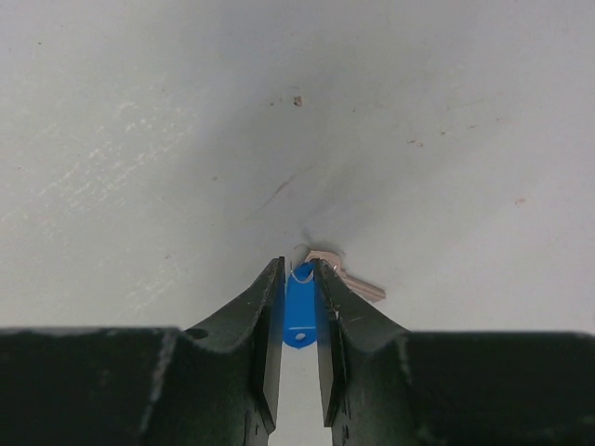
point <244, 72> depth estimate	14.2 cm
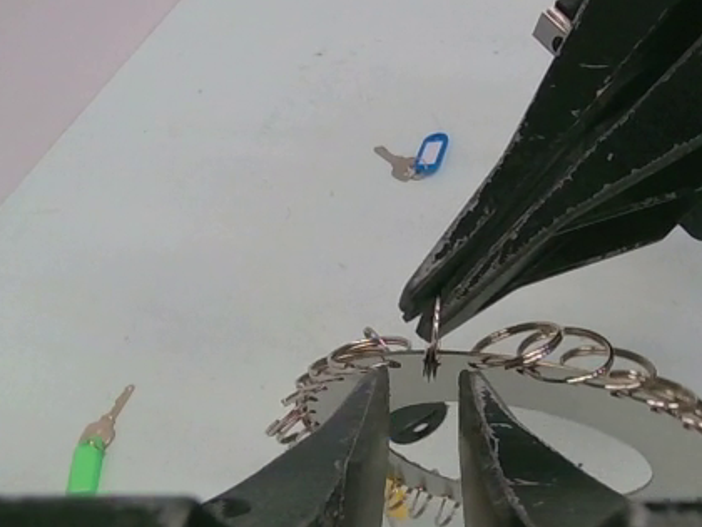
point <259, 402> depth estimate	44.9 cm
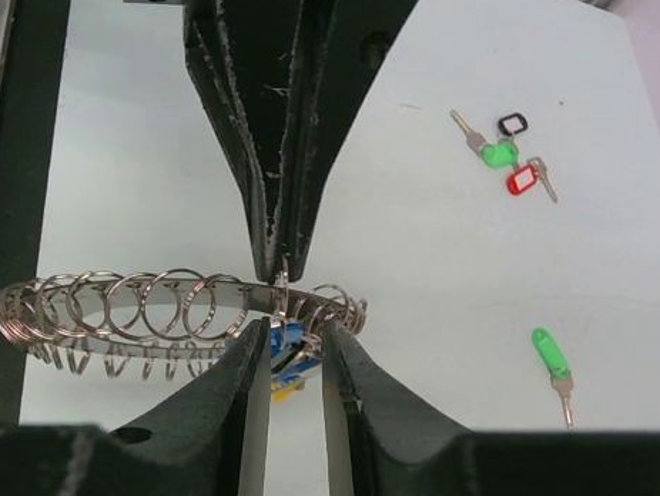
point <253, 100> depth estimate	13.4 cm
